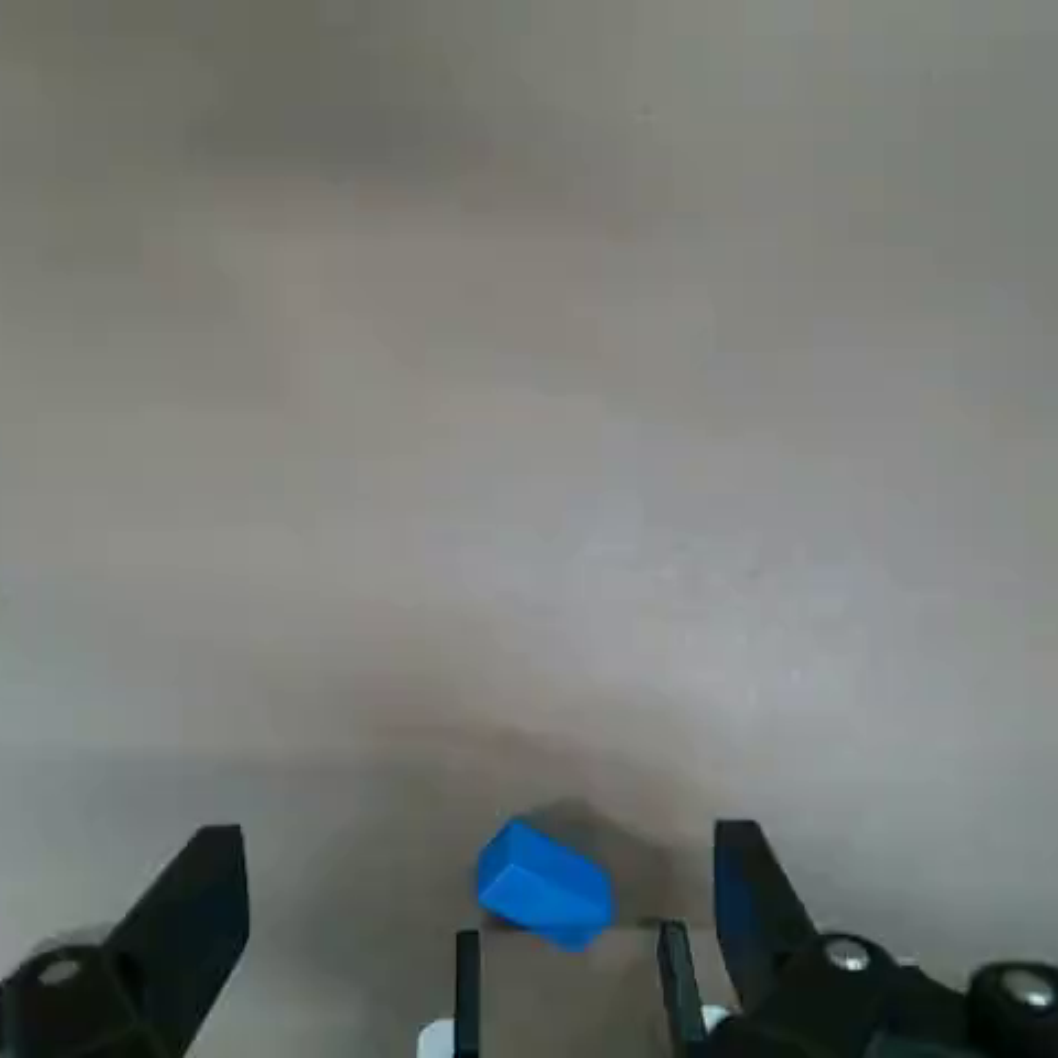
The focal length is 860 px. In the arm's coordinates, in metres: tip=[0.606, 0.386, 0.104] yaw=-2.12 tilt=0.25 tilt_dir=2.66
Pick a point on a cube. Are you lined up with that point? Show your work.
Cube: pixel (545, 882)
Going straight down, the gripper lands at: (499, 600)
Offset right in the image ~ 0.013 m
Offset up in the image ~ -0.074 m
Image right, in the arm's axes = (cos(yaw), sin(yaw)) = (cos(-2.12), sin(-2.12)) = (-0.522, -0.853)
Image up, in the arm's axes = (-sin(yaw), cos(yaw)) = (0.853, -0.522)
Move = offset right * image right + offset up * image up = 0.013 * (-0.522, -0.853) + (-0.074) * (0.853, -0.522) = (-0.070, 0.028) m
Goal = tip + move = (0.606, 0.386) + (-0.070, 0.028) = (0.536, 0.414) m
Distance to move = sqrt((-0.070)**2 + 0.028**2) = 0.075 m
Lined up (within 0.02 m)? 0.075 >= 0.02, so no
